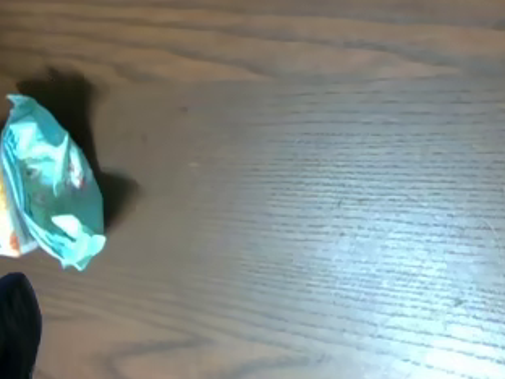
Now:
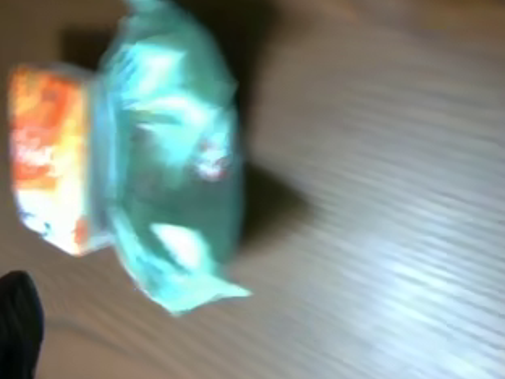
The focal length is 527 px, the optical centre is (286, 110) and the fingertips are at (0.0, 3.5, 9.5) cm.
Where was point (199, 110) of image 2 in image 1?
[56, 150]
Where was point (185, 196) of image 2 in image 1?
[65, 199]
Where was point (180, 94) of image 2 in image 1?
[42, 144]
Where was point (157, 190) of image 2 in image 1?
[47, 199]
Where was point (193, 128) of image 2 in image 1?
[57, 161]
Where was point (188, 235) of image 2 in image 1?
[69, 218]
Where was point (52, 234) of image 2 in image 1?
out of view
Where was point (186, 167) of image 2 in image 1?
[61, 182]
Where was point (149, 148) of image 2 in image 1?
[36, 177]
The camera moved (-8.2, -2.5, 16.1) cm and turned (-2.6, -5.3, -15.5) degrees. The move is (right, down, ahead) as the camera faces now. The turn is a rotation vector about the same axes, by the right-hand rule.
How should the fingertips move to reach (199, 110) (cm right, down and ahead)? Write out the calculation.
In image 1: (56, 150)
Lens distortion: small
With the camera's turn undone = (56, 150) rotated by (2.6, 5.3, 15.5) degrees = (112, 71)
Disparity in x = 112 - 199 = -87 px
Pixels from centre = 112 - 286 = -174 px
Depth = (focal length * move right - pixels from centre * move ahead) / disparity = (527 * (-8.2) - (-174) * 16.1) / (-87) = (-4321.4 - (-2801.4)) / (-87) = -1520 / (-87) = 17.5 cm
Right of the camera = (x - centre x) * depth / focal length = (199 - 286) * 17.5 / 527 = -2.9 cm
Down from the camera = (y - centre y) * depth / focal length = (110 - 110) * 17.5 / 527 = 0.0 cm
From the fingertips = (right, down, depth) - fingertips = (-2.9, 0.0, 17.5) - (0.0, 3.5, 9.5) = (-2.9, -3.5, 8.0) cm
If I closed now, would that point be between the fingertips? no
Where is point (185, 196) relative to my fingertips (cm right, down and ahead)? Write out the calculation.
In image 1: (65, 199)
Lens distortion: small
With the camera's turn undone = (65, 199) rotated by (2.6, 5.3, 15.5) degrees = (109, 119)
Disparity in y = 119 - 196 = -77 px
Pixels from centre = 119 - 110 = 9 px
Depth = (focal length * move down - pixels from centre * move ahead) / disparity = (527 * (-2.5) - 9 * 16.1) / (-77) = (-1317.5 - 144.9) / (-77) = -1462.4 / (-77) = 19.0 cm
Right of the camera = (x - centre x) * depth / focal length = (185 - 286) * 19.0 / 527 = -3.6 cm
Down from the camera = (y - centre y) * depth / focal length = (196 - 110) * 19.0 / 527 = 3.1 cm
From the fingertips = (right, down, depth) - fingertips = (-3.6, 3.1, 19.0) - (0.0, 3.5, 9.5) = (-3.6, -0.4, 9.5) cm
If I closed now, would that point be between the fingertips? no
